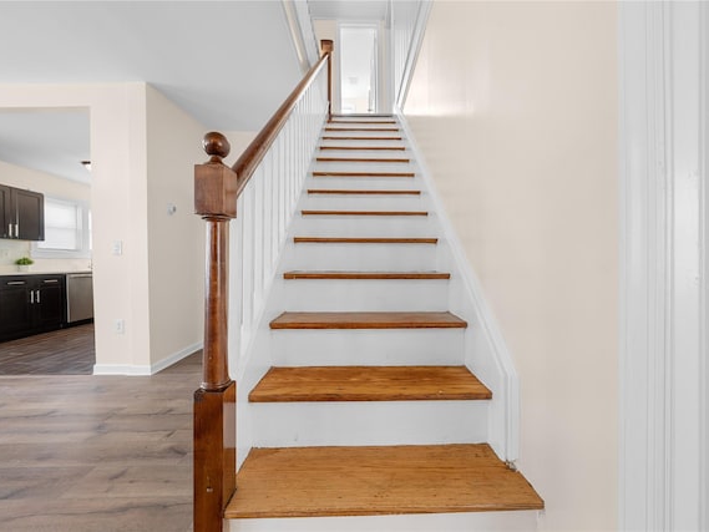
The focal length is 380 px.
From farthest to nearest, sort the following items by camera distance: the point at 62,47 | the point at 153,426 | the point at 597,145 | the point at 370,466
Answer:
the point at 62,47, the point at 153,426, the point at 370,466, the point at 597,145

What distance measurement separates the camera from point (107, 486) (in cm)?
159

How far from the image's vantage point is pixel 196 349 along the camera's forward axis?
4.12 metres

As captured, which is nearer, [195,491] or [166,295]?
[195,491]

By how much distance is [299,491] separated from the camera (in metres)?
1.01

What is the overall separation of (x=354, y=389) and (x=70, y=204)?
7.73 m

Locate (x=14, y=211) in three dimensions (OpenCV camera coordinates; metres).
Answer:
(-4.73, -0.76, 5.41)

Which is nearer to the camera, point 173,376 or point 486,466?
point 486,466

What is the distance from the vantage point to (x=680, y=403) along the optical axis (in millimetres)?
554

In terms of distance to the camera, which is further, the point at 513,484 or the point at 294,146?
the point at 294,146

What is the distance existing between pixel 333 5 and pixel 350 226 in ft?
16.3

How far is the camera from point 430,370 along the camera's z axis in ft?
4.70

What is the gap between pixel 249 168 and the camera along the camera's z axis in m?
1.15

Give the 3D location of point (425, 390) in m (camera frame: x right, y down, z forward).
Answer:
(0.23, 0.41, 1.23)

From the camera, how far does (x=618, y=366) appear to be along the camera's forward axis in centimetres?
67

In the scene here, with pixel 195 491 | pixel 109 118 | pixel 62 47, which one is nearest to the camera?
pixel 195 491

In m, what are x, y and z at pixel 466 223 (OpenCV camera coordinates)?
(0.49, -0.18, 1.62)

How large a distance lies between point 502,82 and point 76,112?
3809 millimetres

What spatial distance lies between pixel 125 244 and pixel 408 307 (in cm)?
272

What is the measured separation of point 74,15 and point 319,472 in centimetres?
304

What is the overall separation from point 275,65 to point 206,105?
1102 millimetres

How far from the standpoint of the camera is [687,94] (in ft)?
1.78

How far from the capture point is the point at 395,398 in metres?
1.21
